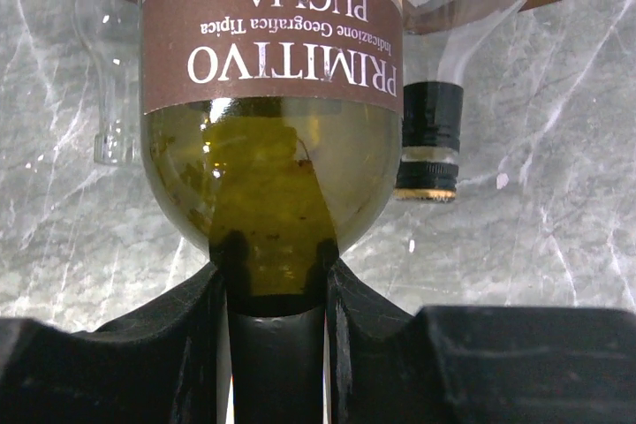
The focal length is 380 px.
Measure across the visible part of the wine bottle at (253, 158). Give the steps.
Actual span ~ 6.3 cm
Edges: (143, 158), (398, 158)
Span in pixels = 398 - 143 = 255 px
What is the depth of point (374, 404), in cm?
5.7
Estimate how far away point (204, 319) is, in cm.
9.0
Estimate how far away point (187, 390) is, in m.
0.077
